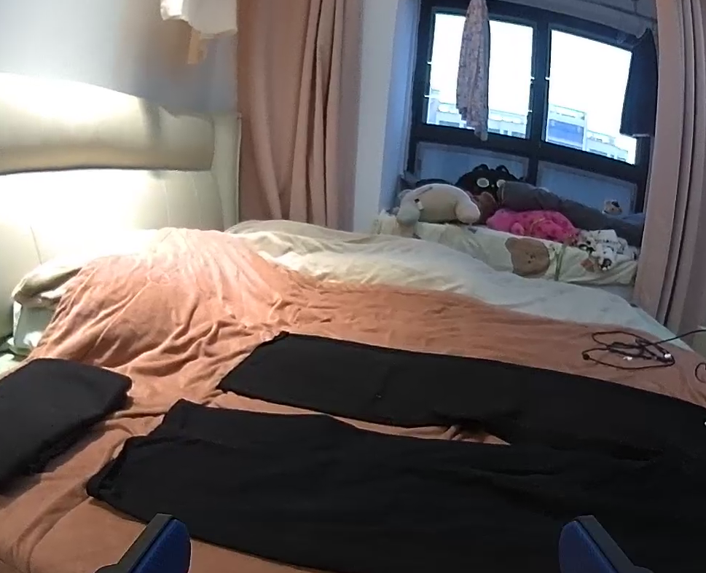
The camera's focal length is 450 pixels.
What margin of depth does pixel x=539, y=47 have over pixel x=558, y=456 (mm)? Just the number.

1832

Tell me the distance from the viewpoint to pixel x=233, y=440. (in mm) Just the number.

503

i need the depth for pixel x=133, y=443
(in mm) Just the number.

465

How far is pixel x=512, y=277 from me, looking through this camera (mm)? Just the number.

1658

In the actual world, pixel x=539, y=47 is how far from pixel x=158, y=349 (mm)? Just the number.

2676

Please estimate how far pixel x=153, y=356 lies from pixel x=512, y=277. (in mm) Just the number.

1344

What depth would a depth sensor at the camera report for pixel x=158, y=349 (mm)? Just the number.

754

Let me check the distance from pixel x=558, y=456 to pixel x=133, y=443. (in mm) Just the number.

519

